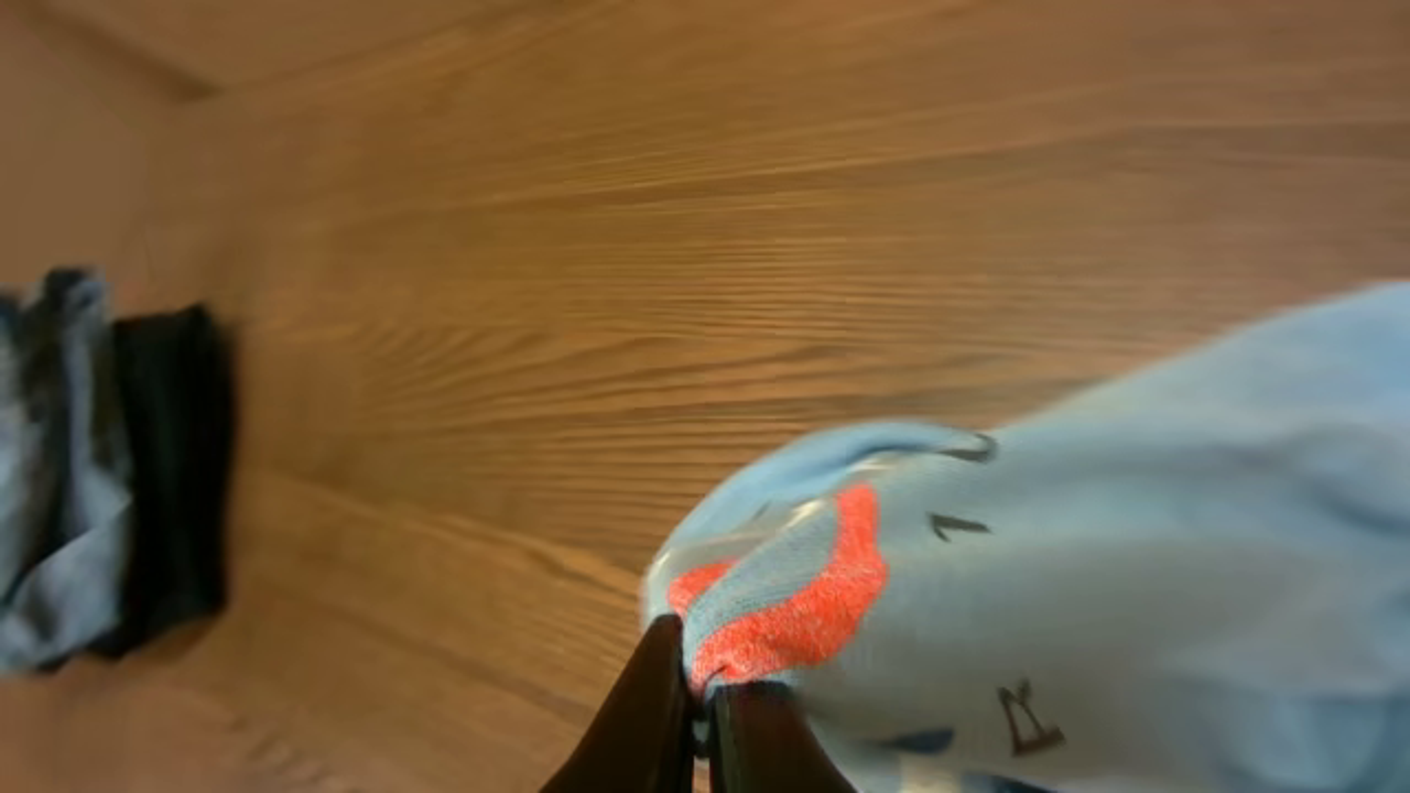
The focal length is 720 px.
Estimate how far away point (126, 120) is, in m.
0.82
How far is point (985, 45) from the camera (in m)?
0.34
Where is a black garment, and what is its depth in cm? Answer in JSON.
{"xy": [168, 344], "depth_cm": 56.0}
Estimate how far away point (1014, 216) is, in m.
0.31
